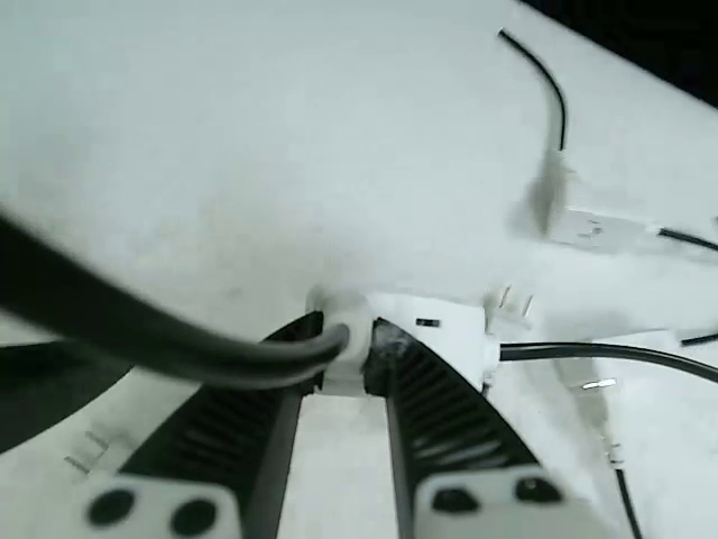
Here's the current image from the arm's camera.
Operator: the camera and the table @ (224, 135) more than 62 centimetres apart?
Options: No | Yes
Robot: No
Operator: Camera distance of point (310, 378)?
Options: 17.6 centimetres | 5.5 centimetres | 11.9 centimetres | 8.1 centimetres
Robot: 11.9 centimetres
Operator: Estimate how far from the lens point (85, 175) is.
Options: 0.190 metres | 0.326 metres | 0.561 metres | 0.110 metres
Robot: 0.326 metres
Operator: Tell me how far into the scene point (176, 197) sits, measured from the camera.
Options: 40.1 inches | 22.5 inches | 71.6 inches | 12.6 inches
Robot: 12.6 inches
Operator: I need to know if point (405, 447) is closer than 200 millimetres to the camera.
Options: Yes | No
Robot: Yes
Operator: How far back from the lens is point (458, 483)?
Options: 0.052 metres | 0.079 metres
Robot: 0.079 metres
